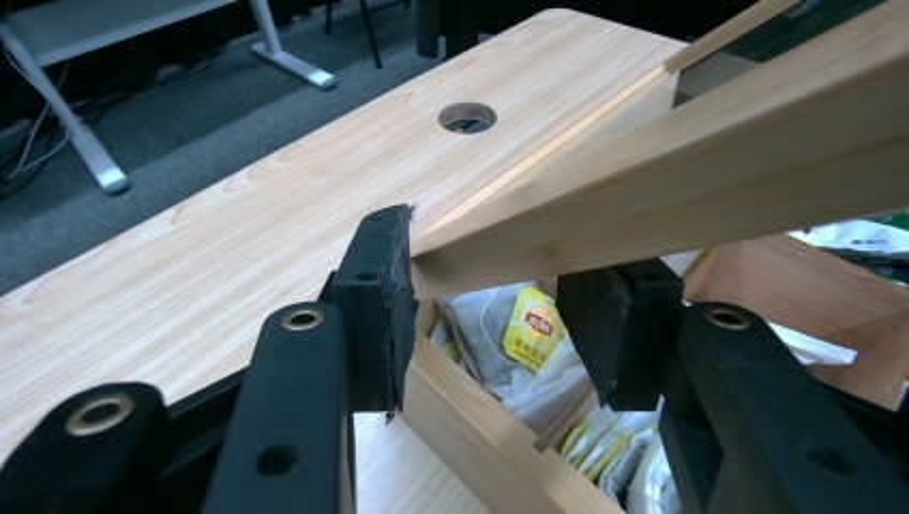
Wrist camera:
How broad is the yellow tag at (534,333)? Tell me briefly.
About 0.9 in across.

